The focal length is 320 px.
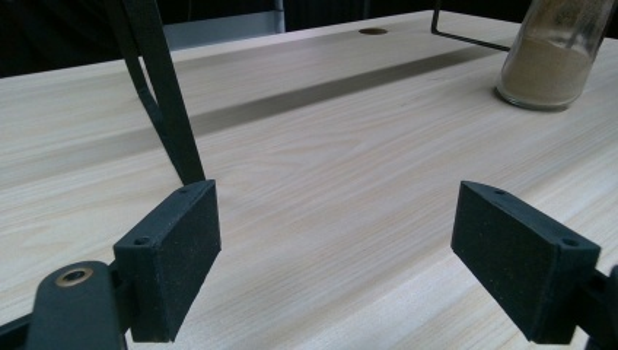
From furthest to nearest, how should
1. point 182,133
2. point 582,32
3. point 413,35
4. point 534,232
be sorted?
1. point 413,35
2. point 582,32
3. point 182,133
4. point 534,232

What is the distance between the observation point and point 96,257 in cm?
18.1

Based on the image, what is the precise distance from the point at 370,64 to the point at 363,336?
38.4 cm

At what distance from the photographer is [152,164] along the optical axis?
25.8cm

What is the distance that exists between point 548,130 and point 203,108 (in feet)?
1.117

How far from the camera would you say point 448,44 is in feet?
1.724

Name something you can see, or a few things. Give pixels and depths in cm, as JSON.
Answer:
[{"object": "jar", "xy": [548, 66], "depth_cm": 29.9}]

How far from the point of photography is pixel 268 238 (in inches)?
7.50

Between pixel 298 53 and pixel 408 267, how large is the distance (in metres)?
0.414

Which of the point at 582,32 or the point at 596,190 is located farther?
the point at 582,32

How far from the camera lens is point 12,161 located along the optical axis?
266mm

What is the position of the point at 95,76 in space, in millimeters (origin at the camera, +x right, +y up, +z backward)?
(-293, 135, -430)

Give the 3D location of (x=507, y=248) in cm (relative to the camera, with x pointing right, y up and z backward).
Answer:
(4.9, -1.8, -7.7)

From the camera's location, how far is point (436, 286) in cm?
16.2

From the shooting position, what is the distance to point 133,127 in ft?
1.017

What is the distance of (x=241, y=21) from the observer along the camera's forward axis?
6.012ft

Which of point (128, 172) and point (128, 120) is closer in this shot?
point (128, 172)

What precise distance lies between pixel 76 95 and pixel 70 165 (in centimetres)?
17.1
